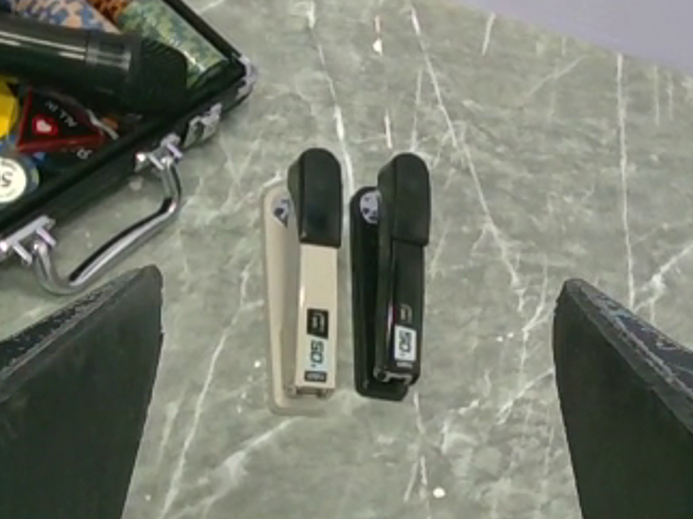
The forward offset of the stapler at (x=389, y=213) from the gripper's fingertips along the gripper's axis is 9.5 inches.
Compared with the fingertips, the stapler at (x=389, y=213) sits off to the side by 0.1 inches to the right.
